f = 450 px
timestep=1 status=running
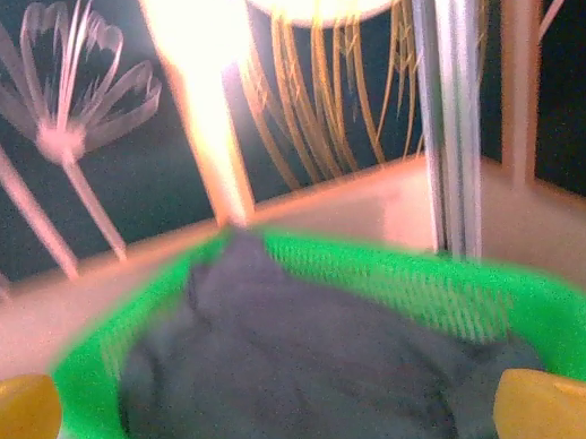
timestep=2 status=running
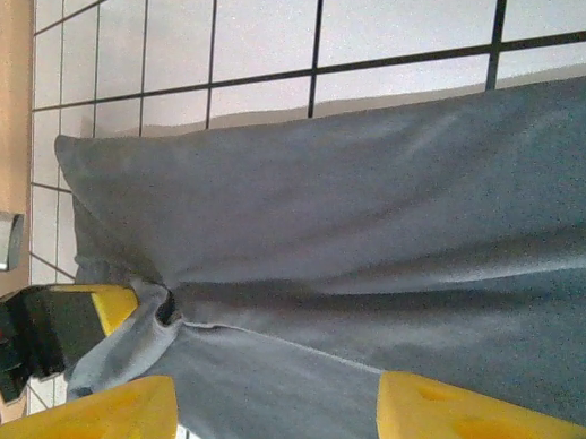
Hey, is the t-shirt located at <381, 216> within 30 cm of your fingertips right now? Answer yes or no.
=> Yes.
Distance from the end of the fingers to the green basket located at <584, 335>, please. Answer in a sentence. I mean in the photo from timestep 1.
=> The straight-line distance between the gripper tips and the green basket located at <584, 335> is 27.8 cm.
